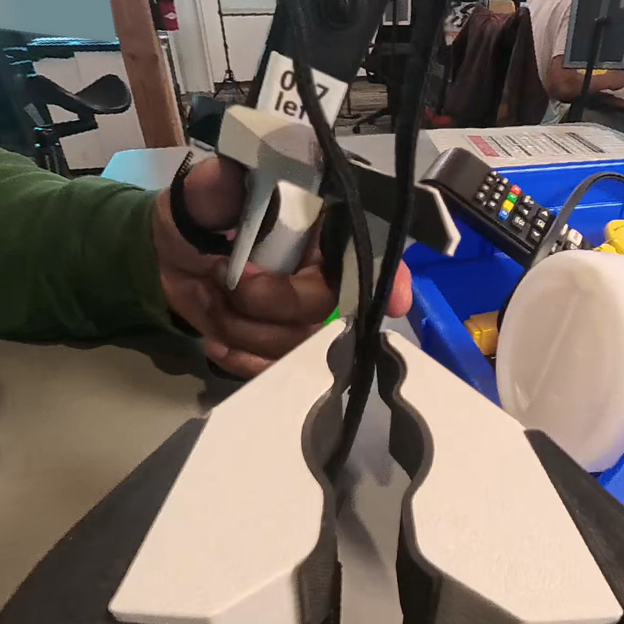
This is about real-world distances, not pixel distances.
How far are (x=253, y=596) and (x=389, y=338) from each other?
0.071 metres

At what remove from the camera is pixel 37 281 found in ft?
1.099

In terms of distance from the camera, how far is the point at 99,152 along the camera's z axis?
13.043 ft

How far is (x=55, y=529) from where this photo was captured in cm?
22.7

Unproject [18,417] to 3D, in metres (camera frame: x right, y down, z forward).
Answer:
(-0.158, 0.061, 0.297)

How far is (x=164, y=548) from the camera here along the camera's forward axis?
0.071 m

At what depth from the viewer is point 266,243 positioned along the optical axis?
0.808 feet

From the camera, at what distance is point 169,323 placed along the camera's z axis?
0.317 metres

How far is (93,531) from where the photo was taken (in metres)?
0.074

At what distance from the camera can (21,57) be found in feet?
14.211

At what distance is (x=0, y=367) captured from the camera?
0.342 meters

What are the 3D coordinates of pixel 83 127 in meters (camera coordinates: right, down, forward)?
(-0.286, -0.228, 0.742)

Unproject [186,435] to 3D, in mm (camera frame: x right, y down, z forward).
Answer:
(-22, 23, 92)
